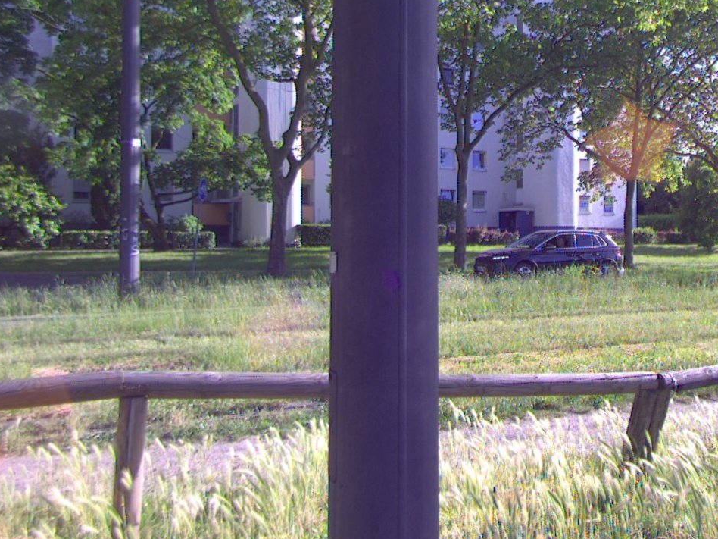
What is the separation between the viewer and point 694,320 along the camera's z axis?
10.0 meters

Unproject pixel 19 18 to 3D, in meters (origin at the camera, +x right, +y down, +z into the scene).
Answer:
(-14.16, -10.31, 34.26)

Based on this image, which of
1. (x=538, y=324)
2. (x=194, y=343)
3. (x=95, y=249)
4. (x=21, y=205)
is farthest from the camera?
(x=21, y=205)

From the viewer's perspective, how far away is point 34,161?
39.2 meters

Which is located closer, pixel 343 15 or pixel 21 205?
pixel 343 15

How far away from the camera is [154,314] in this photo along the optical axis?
36.1 feet

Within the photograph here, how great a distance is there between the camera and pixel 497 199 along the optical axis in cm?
5310

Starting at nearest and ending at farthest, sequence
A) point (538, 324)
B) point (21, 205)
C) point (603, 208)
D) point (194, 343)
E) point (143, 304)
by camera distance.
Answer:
point (194, 343)
point (538, 324)
point (143, 304)
point (21, 205)
point (603, 208)

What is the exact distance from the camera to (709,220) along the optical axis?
44.7 meters

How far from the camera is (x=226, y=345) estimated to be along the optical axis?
8.32 m

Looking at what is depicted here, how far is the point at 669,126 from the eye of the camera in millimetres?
33671

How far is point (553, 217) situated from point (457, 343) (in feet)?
143

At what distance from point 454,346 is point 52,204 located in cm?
3395

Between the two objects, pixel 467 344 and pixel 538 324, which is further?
pixel 538 324

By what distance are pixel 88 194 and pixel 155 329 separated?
30.6 m

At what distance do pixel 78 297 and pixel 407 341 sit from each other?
4964 millimetres

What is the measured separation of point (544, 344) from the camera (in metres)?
8.34

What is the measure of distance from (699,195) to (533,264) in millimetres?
35481

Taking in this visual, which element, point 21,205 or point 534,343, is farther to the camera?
point 21,205

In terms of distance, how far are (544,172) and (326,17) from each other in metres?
50.1

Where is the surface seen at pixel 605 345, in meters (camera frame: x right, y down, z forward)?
(2.76, 0.83, 8.10)

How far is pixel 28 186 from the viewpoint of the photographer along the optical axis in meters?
36.9

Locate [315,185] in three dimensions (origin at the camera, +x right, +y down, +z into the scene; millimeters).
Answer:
(-121, -236, 2232)
